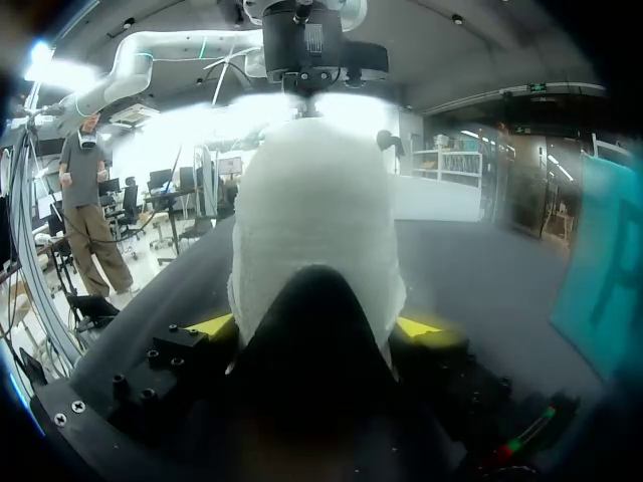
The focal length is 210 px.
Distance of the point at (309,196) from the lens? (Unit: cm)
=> It's roughly 7.4 cm from the lens.
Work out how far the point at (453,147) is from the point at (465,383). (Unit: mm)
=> The distance is about 4371 mm.
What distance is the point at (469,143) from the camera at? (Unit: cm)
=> It's roughly 252.1 cm from the lens.
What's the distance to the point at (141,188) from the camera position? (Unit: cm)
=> Its depth is about 342.1 cm.
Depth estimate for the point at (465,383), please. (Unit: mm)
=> The camera is 47 mm from the point at (465,383).
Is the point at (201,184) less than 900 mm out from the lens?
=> no
